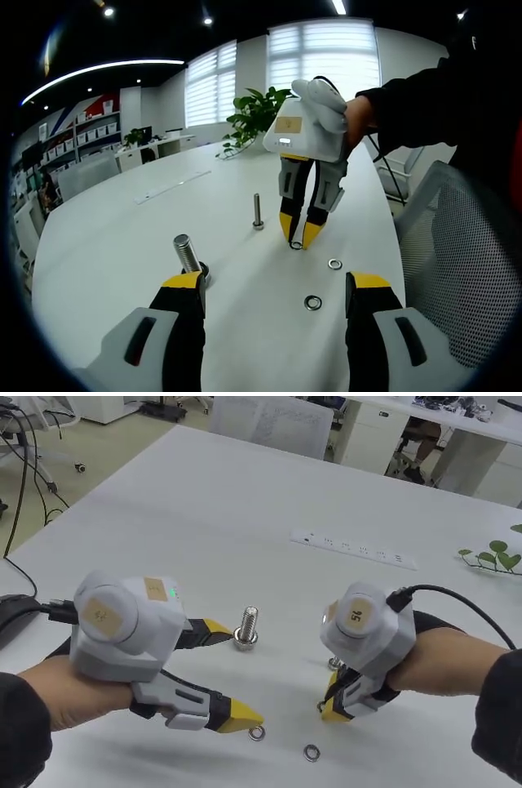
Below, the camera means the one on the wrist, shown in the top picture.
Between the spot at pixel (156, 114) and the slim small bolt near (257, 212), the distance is 555.0 cm.
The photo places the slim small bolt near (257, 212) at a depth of 27.0 cm.
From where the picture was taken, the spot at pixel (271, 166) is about 63.8 cm away.
